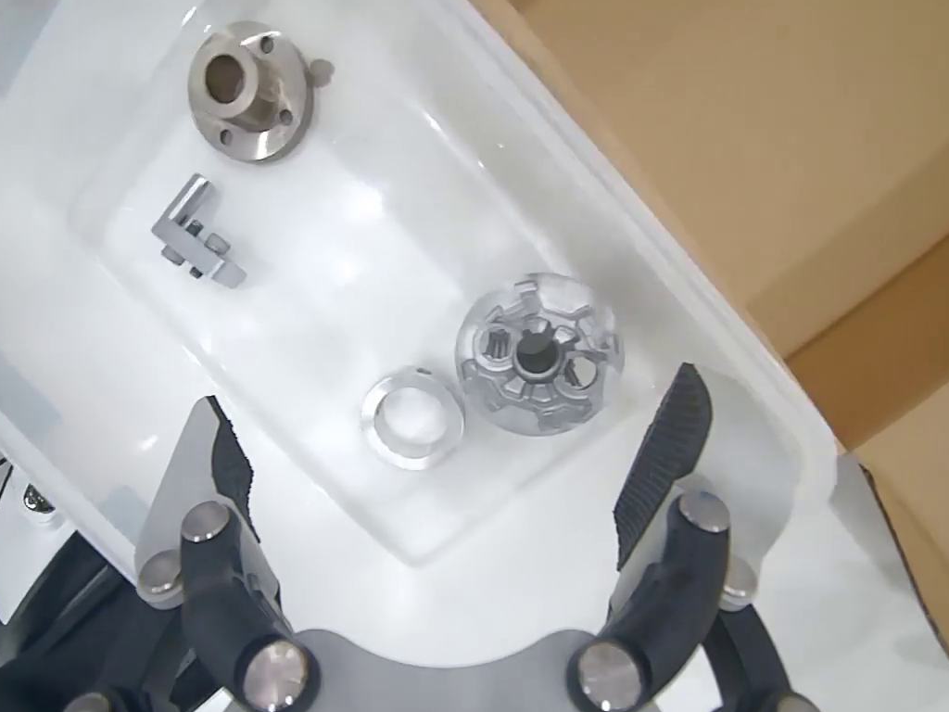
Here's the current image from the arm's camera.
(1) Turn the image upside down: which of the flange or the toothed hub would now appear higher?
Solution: The toothed hub
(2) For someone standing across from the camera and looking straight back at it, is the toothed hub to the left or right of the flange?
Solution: Left
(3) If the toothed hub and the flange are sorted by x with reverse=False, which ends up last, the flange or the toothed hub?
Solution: The toothed hub
